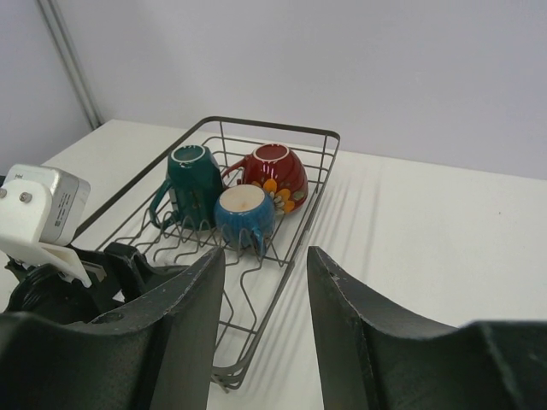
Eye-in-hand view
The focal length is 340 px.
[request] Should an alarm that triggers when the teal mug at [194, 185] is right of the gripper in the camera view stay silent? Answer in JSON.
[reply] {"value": "yes"}
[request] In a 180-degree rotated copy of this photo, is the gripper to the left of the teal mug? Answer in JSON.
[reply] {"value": "yes"}
